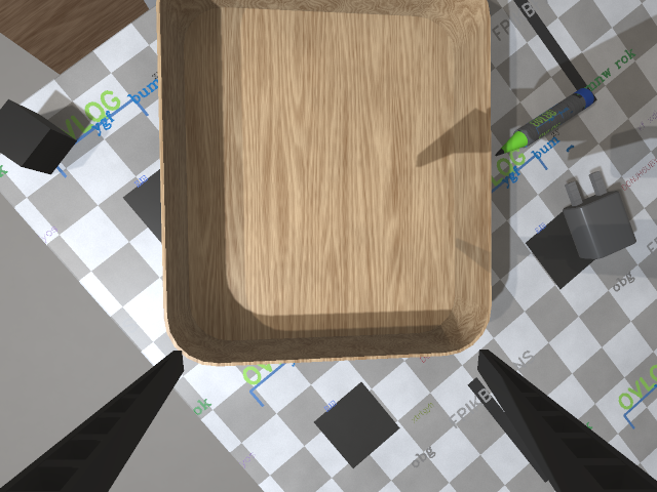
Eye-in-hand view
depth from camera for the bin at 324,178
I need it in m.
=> The bin at 324,178 sits about 0.29m away.
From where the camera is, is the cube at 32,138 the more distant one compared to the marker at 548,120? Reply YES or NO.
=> NO.
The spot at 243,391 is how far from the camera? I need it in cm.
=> About 29cm.
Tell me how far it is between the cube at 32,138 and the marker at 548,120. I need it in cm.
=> Looks like 36cm.
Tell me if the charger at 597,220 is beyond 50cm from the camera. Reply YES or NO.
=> NO.
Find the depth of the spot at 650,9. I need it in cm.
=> 31cm.
